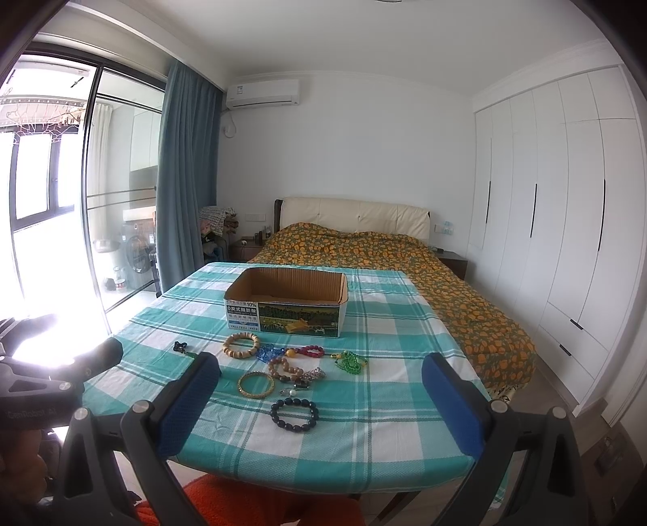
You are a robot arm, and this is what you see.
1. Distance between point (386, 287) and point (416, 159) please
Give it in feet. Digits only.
7.6
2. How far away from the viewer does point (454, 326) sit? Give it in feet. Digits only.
3.7
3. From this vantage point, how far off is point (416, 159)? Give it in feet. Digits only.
8.1
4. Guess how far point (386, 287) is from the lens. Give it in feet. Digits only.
2.8
